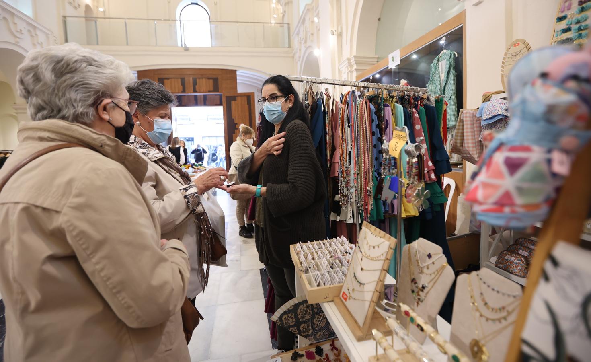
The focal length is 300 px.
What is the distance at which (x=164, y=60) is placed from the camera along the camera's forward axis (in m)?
9.91

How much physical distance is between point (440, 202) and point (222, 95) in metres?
9.44

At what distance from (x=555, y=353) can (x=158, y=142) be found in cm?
164

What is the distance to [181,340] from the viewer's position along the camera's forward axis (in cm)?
94

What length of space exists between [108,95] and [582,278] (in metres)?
1.06

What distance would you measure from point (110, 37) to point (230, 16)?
16.3 ft

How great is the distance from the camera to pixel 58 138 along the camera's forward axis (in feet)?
2.42

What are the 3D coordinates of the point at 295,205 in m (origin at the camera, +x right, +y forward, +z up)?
(0.00, 1.45, -0.12)

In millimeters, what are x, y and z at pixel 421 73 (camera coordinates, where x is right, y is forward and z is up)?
(1641, 3893, 1401)

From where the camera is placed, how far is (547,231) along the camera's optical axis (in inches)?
11.8

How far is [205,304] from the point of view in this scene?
271cm

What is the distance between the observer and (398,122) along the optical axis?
2166 millimetres

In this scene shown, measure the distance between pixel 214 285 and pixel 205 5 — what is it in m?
13.0

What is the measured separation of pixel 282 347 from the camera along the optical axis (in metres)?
1.79

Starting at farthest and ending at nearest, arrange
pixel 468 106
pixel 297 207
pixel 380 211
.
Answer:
pixel 468 106
pixel 380 211
pixel 297 207

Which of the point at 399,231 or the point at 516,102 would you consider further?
the point at 399,231

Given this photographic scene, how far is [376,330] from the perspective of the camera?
674 millimetres

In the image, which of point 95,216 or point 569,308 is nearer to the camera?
point 569,308

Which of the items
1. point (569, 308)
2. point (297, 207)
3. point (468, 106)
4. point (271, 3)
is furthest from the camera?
point (271, 3)

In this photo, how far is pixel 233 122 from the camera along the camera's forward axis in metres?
10.2

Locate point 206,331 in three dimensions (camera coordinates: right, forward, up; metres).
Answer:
(-0.69, 2.33, -1.17)

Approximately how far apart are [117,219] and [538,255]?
75 cm

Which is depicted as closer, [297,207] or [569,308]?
[569,308]
